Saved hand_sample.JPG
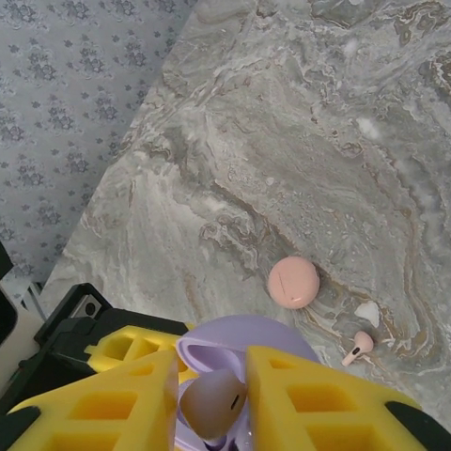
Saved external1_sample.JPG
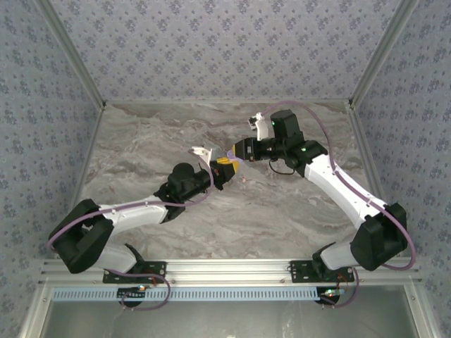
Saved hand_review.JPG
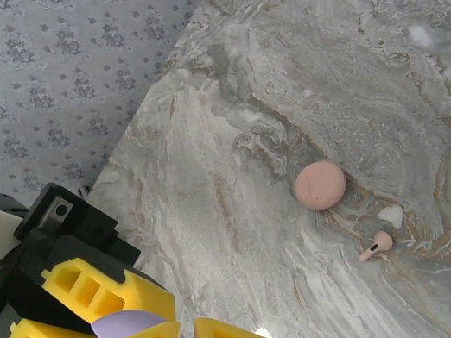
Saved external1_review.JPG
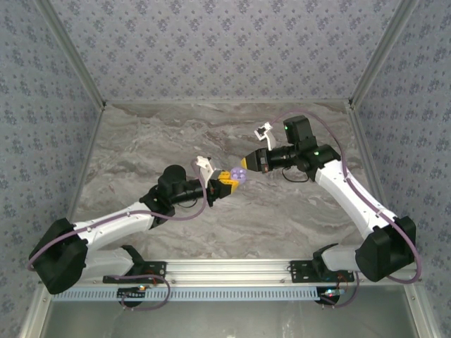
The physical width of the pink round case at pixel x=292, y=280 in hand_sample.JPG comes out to 2 inches.
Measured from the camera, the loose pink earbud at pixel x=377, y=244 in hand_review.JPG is 11 inches away.
